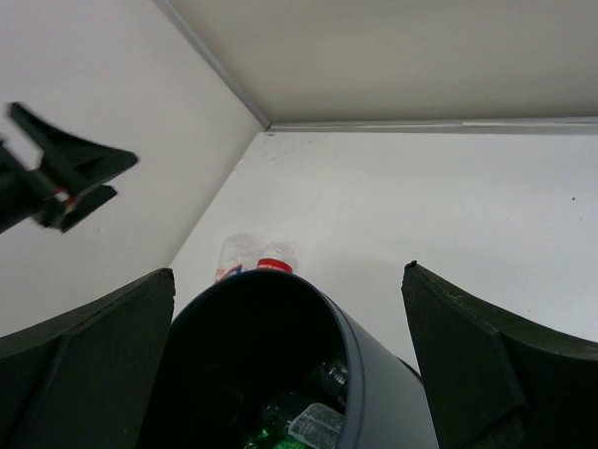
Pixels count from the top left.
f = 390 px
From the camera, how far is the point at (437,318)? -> 0.110 metres.
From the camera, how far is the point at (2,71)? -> 0.663 metres.
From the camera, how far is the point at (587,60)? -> 0.527 metres.
